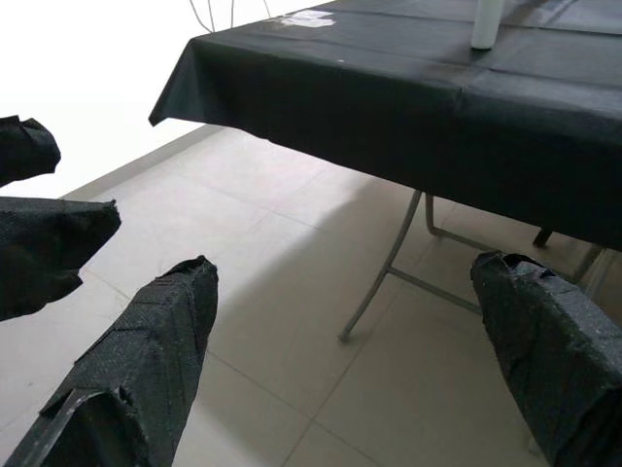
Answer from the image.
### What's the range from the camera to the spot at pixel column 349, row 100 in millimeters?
401

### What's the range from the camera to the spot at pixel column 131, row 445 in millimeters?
62

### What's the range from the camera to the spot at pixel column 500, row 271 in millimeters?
90

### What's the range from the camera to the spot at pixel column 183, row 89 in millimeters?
541

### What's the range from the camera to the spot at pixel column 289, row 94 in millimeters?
450

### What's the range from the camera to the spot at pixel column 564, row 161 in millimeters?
300

